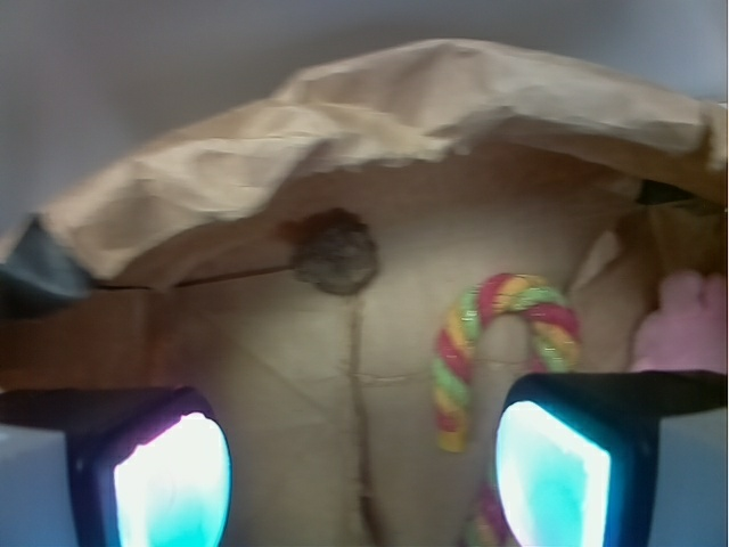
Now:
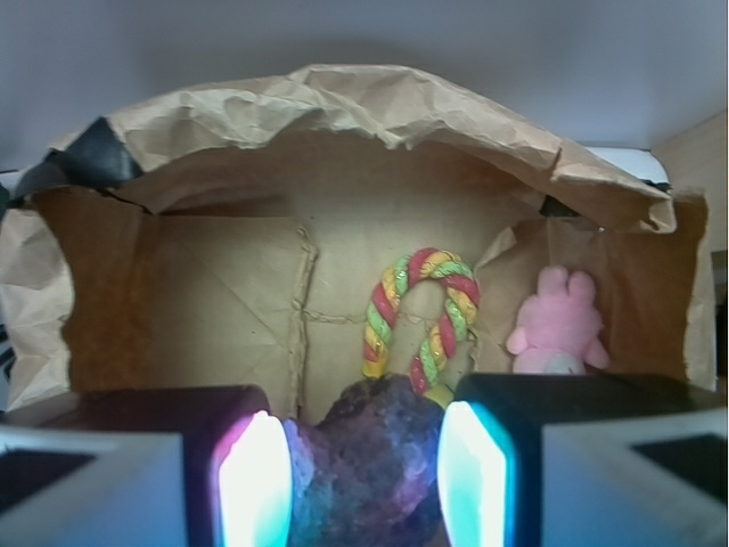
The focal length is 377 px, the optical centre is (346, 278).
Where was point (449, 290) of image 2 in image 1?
[536, 324]
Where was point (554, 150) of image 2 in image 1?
[695, 121]
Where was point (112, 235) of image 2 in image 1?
[112, 328]
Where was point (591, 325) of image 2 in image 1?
out of view
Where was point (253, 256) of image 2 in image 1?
[285, 318]
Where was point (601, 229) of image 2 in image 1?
[725, 210]
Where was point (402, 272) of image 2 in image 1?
[470, 312]
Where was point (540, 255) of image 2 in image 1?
[649, 258]
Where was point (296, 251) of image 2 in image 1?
[335, 304]
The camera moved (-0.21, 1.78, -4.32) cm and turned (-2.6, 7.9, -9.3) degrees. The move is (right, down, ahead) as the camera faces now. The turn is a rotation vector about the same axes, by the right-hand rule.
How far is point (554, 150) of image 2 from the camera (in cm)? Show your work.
Same point in image 1: (695, 121)
Lens distortion: too large to triangulate
Depth ~ 11.7 cm
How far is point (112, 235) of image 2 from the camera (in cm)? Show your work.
Same point in image 1: (112, 328)
Lens distortion: too large to triangulate
Depth ~ 17.7 cm
